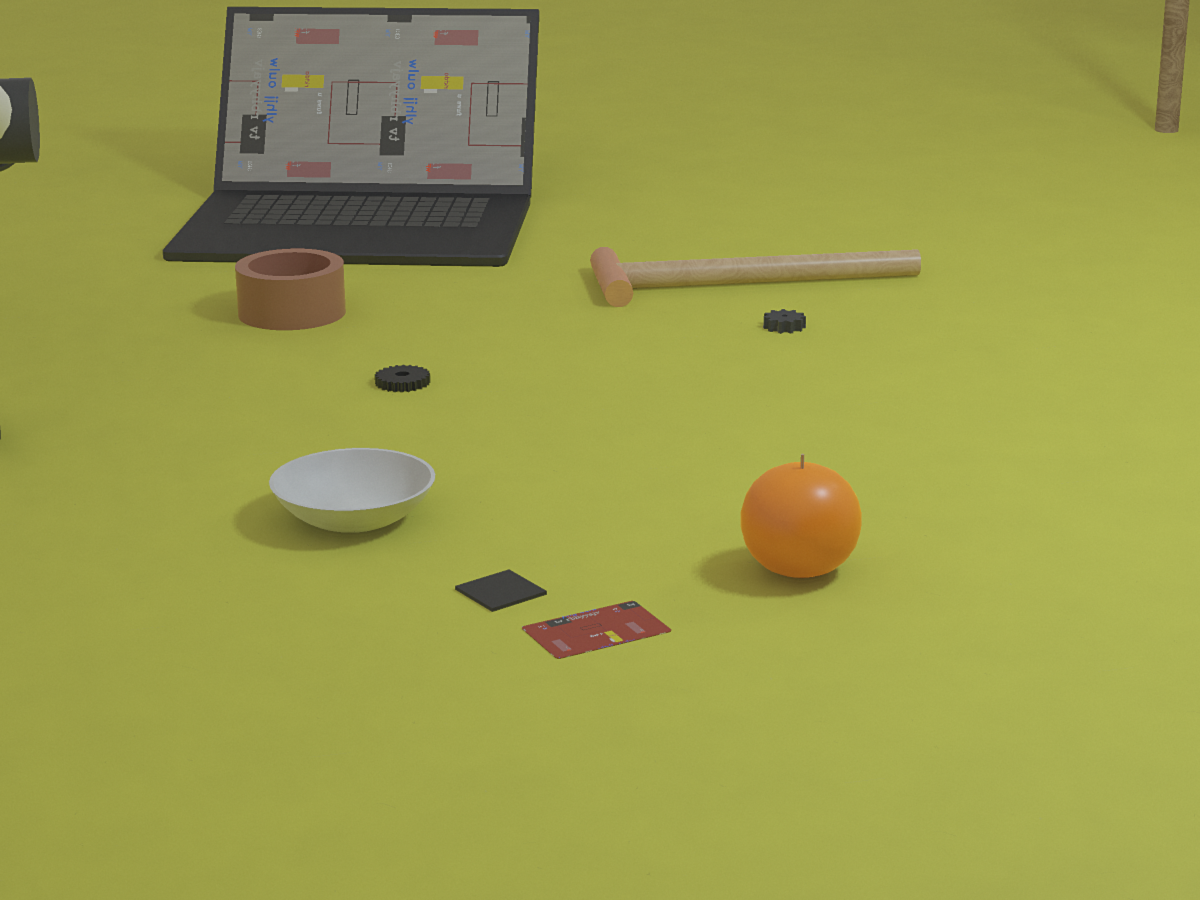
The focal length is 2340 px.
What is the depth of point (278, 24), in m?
2.579
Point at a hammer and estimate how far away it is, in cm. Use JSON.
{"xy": [744, 270], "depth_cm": 223.8}
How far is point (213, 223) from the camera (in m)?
2.420
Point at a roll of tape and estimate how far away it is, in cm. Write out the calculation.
Location: (290, 289)
Opposite edges: (237, 292), (344, 286)
Size in pixels = √((344 - 237)² + (292 - 286)²) = 107 px
Real size ≈ 9.7 cm
Distance from the camera = focal length × real size / size in pixels = 2340 × 9.7 / 107 = 212.1 cm
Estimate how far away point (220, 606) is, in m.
1.584
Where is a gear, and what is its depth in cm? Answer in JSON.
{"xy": [784, 321], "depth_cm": 211.3}
